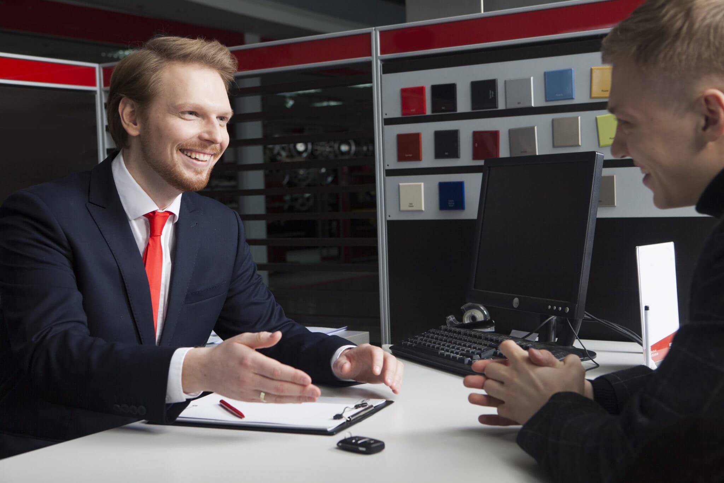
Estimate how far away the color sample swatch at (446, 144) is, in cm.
238.3
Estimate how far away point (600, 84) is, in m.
2.11
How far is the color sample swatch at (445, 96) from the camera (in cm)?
239.1
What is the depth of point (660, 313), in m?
1.58
